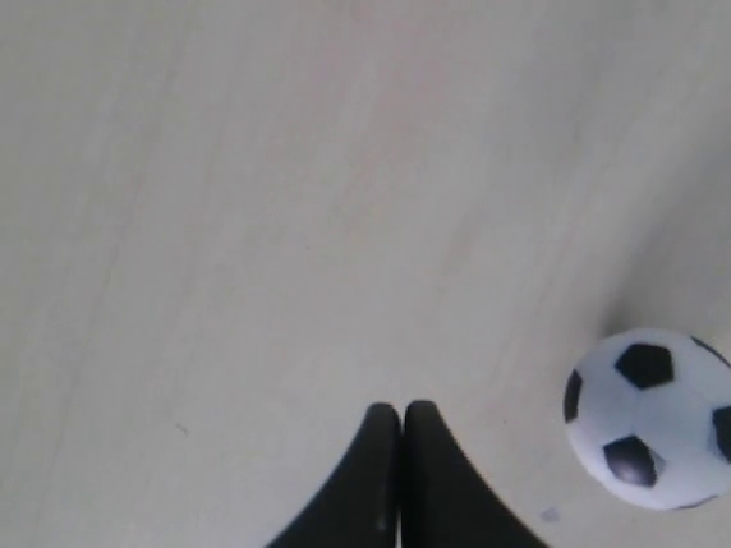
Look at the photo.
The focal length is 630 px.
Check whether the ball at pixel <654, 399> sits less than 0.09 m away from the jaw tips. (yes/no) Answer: Yes.
